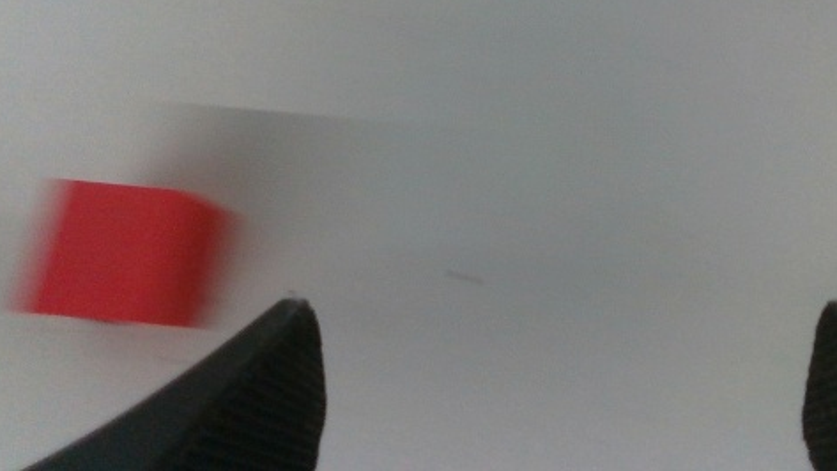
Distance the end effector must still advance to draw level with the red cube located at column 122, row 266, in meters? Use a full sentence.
The forward offset of the red cube located at column 122, row 266 from the gripper's fingertips along the tool axis is 0.152 meters.
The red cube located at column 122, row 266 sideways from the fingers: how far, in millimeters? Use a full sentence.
To line the gripper up with the red cube located at column 122, row 266, it needs to move 147 millimeters to the left.
